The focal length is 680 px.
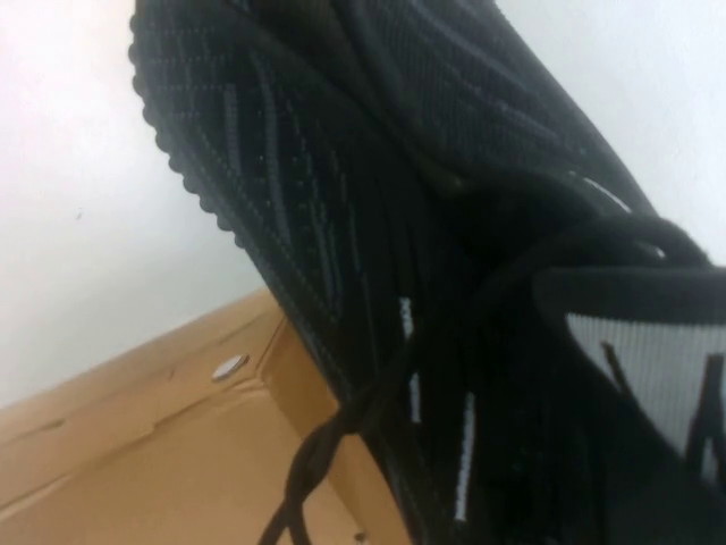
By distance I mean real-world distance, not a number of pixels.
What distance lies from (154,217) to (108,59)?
0.186 meters

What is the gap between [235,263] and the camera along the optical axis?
56.6 cm

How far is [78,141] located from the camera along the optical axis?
0.586 metres

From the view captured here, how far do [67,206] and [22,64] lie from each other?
0.164 m

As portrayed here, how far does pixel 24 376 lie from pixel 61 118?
245mm

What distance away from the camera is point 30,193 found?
54.3 cm

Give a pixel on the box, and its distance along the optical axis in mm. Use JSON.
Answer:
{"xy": [149, 453], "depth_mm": 455}

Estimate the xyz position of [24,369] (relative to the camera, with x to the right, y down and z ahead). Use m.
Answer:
(-0.222, 0.060, 0.465)

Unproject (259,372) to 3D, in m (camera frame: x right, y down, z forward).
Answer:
(-0.068, 0.067, 0.494)

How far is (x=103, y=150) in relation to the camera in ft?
1.932

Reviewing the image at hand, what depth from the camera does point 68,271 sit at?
0.516 meters

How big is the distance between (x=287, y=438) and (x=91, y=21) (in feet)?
1.399

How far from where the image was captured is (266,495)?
1.522ft

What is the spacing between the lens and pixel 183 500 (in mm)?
446

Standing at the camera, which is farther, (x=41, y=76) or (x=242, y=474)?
(x=41, y=76)

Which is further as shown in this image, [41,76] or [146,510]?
[41,76]

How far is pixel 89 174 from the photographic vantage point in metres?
0.570

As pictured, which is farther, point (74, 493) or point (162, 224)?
point (162, 224)

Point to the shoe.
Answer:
(373, 170)
